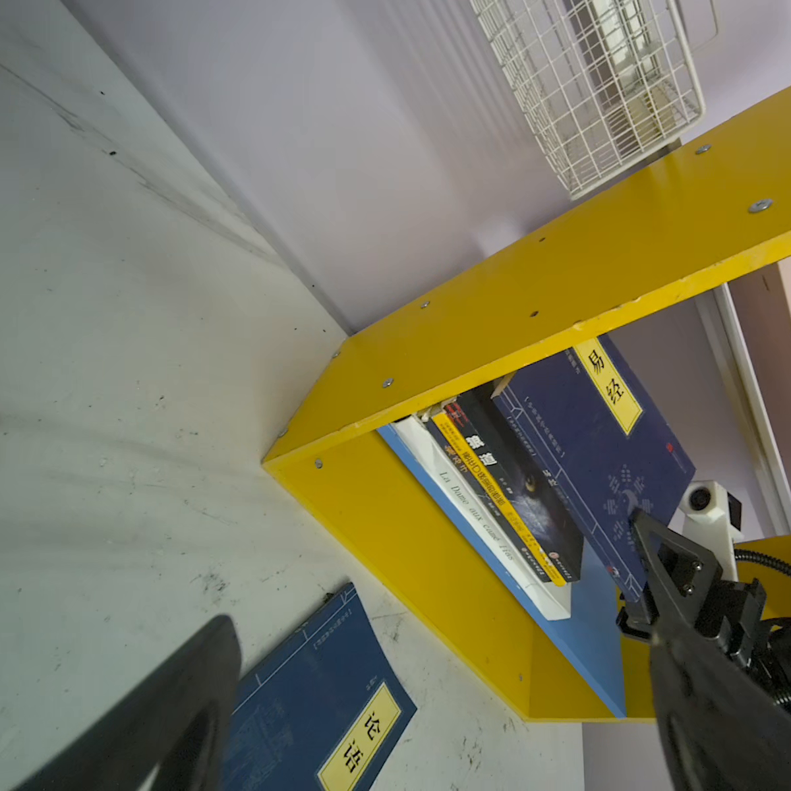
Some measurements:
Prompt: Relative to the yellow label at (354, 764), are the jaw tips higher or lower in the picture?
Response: Higher.

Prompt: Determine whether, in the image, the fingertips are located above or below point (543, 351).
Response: Below.

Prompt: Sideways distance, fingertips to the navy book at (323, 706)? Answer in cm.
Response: 10.2 cm left.

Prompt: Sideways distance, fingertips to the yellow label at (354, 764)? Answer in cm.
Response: 7.7 cm left.

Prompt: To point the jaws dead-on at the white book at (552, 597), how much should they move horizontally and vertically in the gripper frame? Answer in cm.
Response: 10.3 cm right / 27.7 cm down.

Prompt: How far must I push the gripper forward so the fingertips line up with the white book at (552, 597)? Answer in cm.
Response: 24.2 cm.

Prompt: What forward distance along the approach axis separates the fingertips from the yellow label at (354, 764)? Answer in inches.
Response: 5.4 in.

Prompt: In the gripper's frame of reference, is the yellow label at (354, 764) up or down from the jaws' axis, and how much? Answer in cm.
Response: 33.4 cm down.

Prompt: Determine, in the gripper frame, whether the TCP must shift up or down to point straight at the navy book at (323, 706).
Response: Down.

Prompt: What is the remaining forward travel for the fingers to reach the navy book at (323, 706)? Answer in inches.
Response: 6.3 in.

